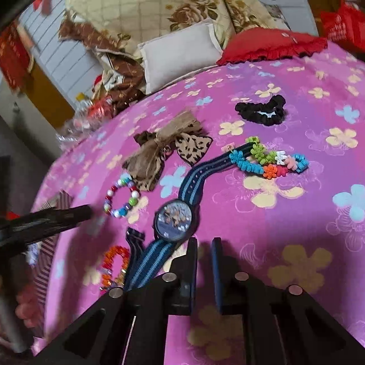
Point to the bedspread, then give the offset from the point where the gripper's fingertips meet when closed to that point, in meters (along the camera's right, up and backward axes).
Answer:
(339,157), offset (0.129, 0.077, 0.014)

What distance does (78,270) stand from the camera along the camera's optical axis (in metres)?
0.190

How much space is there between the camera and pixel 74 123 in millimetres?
896

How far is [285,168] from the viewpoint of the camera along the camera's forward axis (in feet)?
0.428

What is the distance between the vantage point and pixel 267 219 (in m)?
0.116

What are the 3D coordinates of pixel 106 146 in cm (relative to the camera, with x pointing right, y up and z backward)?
(-21.4, 10.4, -44.3)

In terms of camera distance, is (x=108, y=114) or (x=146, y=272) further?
(x=108, y=114)

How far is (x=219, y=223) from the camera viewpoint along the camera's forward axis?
0.445 feet

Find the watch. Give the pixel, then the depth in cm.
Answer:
[174,216], 14.8 cm

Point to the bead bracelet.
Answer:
(122,200)

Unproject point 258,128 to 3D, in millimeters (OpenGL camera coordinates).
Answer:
(89, 66, -186)

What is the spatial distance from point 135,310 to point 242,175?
138mm

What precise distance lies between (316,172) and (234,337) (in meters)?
0.144

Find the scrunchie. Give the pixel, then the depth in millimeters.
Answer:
(260, 110), 194 millimeters

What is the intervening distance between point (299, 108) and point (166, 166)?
19.6 centimetres

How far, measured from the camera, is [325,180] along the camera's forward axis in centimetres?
10.7

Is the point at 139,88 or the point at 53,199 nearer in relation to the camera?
the point at 53,199

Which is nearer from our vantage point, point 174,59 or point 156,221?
point 156,221

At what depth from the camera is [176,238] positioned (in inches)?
5.35

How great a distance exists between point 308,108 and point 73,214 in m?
0.314

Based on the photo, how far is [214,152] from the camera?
195 millimetres
